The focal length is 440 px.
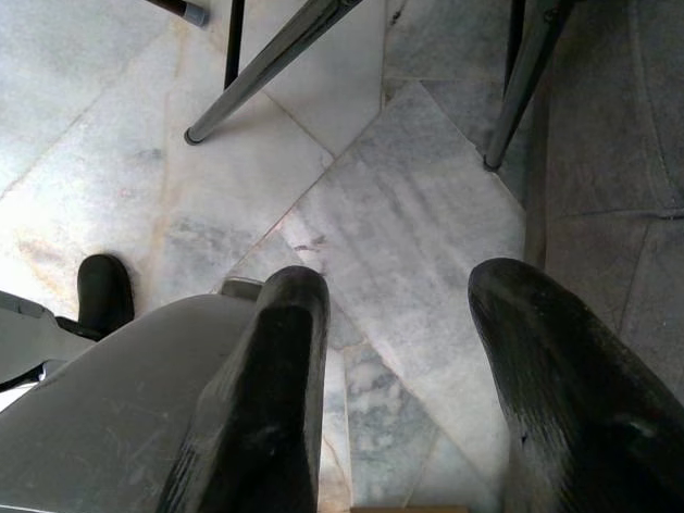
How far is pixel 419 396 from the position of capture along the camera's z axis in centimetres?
66.4

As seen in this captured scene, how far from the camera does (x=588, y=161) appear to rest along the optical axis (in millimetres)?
354

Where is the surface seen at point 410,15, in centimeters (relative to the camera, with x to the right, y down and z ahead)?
(10.1, -35.6, 64.5)

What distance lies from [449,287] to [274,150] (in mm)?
329

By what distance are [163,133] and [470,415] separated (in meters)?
0.62

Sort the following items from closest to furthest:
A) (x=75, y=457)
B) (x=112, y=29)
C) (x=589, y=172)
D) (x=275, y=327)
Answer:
(x=275, y=327) → (x=75, y=457) → (x=589, y=172) → (x=112, y=29)

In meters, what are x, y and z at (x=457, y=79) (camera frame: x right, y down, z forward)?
(0.171, -0.262, 0.648)

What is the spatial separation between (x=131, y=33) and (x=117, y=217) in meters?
0.25

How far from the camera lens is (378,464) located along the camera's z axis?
66.8 cm

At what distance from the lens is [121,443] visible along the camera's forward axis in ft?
0.35

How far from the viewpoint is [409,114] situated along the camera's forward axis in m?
0.65

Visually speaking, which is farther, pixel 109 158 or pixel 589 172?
pixel 109 158

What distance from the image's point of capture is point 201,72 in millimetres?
623

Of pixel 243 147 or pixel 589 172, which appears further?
pixel 243 147

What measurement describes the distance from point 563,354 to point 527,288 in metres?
0.02

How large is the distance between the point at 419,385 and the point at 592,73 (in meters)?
0.47

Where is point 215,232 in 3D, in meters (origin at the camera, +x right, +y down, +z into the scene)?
(-0.185, -0.036, 0.644)

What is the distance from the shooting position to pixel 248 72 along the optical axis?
1.330 feet

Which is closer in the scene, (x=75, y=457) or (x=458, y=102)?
(x=75, y=457)

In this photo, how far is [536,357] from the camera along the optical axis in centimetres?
7.0

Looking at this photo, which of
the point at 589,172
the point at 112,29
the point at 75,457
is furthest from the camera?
the point at 112,29

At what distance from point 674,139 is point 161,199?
596 millimetres

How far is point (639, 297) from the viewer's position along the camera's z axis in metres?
0.30
